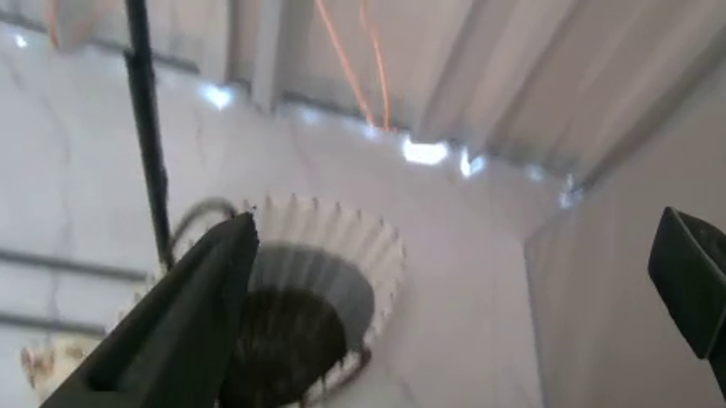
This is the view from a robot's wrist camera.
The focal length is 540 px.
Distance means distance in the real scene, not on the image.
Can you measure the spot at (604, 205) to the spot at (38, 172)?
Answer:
around 142.2 centimeters
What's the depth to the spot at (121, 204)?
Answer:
around 138.7 centimeters
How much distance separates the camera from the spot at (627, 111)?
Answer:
around 152.9 centimeters
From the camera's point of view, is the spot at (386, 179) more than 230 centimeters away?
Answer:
no
